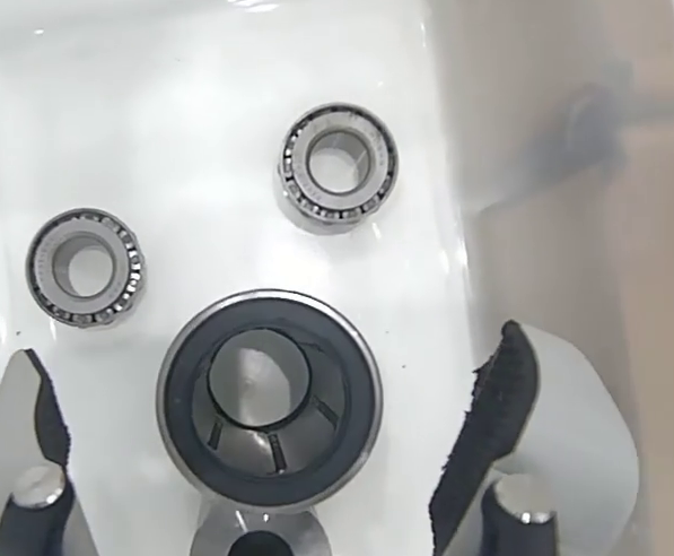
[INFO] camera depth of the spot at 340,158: 188 millimetres
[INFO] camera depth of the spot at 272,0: 197 millimetres
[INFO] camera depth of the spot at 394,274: 194 millimetres
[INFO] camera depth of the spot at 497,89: 179 millimetres
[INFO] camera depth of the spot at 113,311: 167 millimetres
